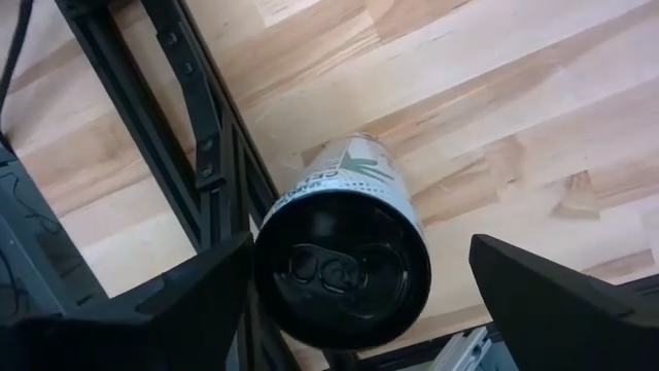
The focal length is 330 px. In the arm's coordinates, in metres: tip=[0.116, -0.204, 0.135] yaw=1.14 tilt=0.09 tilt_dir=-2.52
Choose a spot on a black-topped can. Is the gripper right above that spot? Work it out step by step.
Black-topped can: pixel (345, 262)
Spot straight below the gripper: (363, 246)
Error right in the picture ≈ -0.005 m
Error up in the picture ≈ 0.000 m
Picture right, in the arm's axes = (cos(yaw), sin(yaw)) = (cos(1.14), sin(1.14)) = (0.418, 0.909)
Picture up, in the arm's axes = (-sin(yaw), cos(yaw)) = (-0.909, 0.418)
Move = error right * picture right + error up * picture up = -0.005 * (0.418, 0.909) + 0.000 * (-0.909, 0.418) = (-0.002, -0.005) m
Goal = tip + move = (0.116, -0.204) + (-0.002, -0.005) = (0.114, -0.209) m
Length of the move = sqrt((-0.002)^2 + (-0.005)^2) = 0.005 m
Lined up (within 0.02 m)? 0.005 < 0.02, so yes
